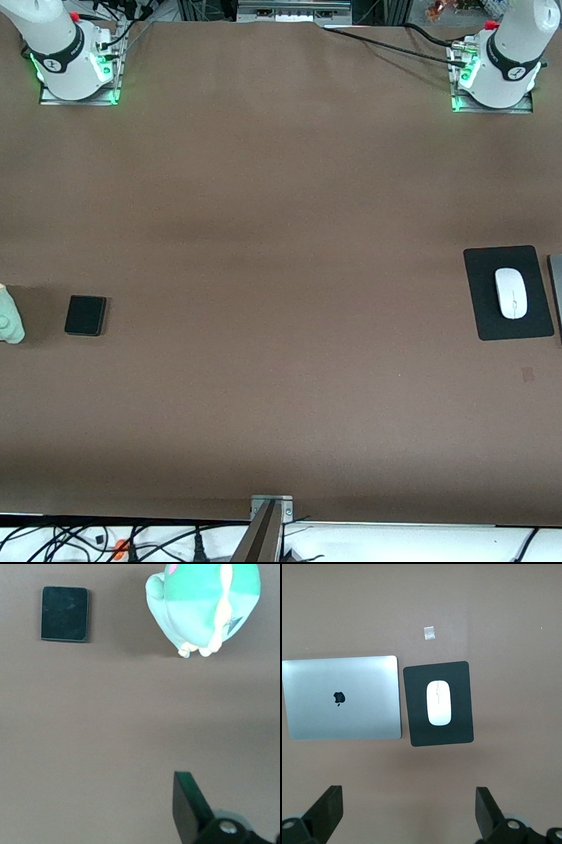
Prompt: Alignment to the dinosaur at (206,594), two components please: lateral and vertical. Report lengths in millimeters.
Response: 120 to the right and 105 up

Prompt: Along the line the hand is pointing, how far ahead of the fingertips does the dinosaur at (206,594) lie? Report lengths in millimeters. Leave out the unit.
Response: 187

